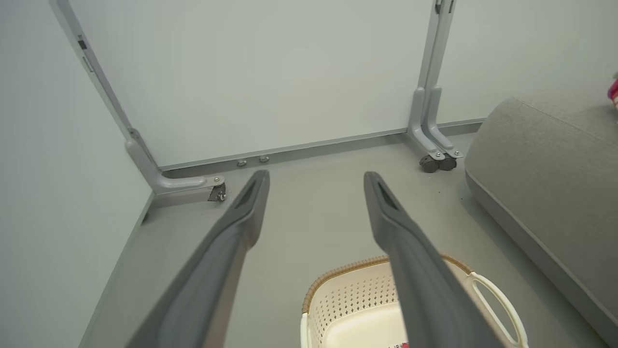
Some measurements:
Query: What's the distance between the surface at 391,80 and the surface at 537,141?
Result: approx. 45.5 cm
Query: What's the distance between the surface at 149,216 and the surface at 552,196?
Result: approx. 101.8 cm
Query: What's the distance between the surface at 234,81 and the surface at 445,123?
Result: approx. 80.7 cm
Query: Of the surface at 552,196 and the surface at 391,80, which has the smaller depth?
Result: the surface at 552,196
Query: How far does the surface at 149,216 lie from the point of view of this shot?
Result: approx. 74.1 cm
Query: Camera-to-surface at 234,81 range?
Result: approx. 69.8 cm
